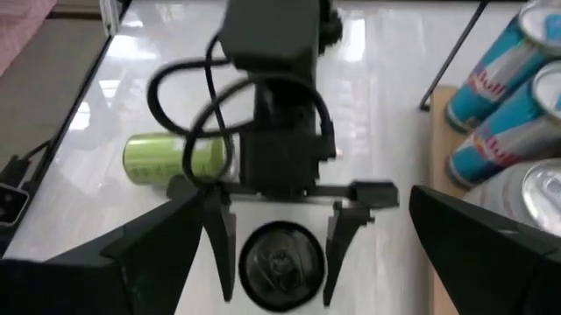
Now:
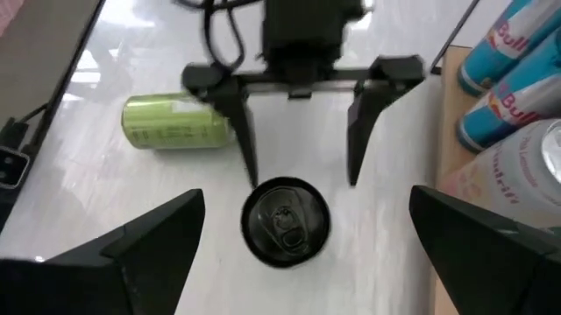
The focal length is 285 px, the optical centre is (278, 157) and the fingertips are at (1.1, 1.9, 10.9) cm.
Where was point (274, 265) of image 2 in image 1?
[271, 310]
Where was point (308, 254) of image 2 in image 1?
[305, 298]
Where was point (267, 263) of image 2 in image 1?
[264, 308]
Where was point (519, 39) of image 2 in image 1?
[496, 85]
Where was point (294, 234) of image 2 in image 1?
[290, 277]
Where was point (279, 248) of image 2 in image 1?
[275, 291]
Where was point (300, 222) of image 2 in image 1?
[296, 265]
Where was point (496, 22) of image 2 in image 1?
[476, 67]
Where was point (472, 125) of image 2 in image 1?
[461, 163]
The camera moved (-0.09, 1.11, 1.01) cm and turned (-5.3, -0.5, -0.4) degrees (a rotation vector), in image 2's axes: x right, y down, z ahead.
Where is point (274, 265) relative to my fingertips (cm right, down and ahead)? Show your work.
In image 1: (271, 310)
Lens distortion: small
Corrected for the turn = (271, 310) rotated by (5.3, 0.5, 0.4) degrees = (273, 277)
Parallax in y = 277 - 265 = 12 px
Pixels from centre = 277 - 157 = 120 px
Depth = (focal length * move down - pixels from centre * move ahead) / parallax = (285 * 1.11 - 120 * 1.01) / 12 = (316.35 - 121.2) / 12 = 195.15 / 12 = 16.3 cm
Right of the camera = (x - centre x) * depth / focal length = (274 - 278) * 16.3 / 285 = -0.2 cm
Down from the camera = (y - centre y) * depth / focal length = (265 - 157) * 16.3 / 285 = 6.2 cm
From the fingertips = (right, down, depth) - fingertips = (-0.2, 6.2, 16.3) - (1.1, 1.9, 10.9) = (-1.3, 4.3, 5.4) cm
Would the fingertips close on that exact spot? no
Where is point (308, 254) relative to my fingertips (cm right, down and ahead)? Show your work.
In image 1: (305, 298)
Lens distortion: small
Corrected for the turn = (305, 298) rotated by (5.3, 0.5, 0.4) degrees = (306, 267)
Parallax in y = 267 - 254 = 13 px
Pixels from centre = 267 - 157 = 110 px
Depth = (focal length * move down - pixels from centre * move ahead) / parallax = (285 * 1.11 - 110 * 1.01) / 13 = (316.35 - 111.1) / 13 = 205.25 / 13 = 15.8 cm
Right of the camera = (x - centre x) * depth / focal length = (308 - 278) * 15.8 / 285 = 1.7 cm
Down from the camera = (y - centre y) * depth / focal length = (254 - 157) * 15.8 / 285 = 5.4 cm
From the fingertips = (right, down, depth) - fingertips = (1.7, 5.4, 15.8) - (1.1, 1.9, 10.9) = (0.6, 3.5, 4.9) cm
Would the fingertips close on that exact spot? no
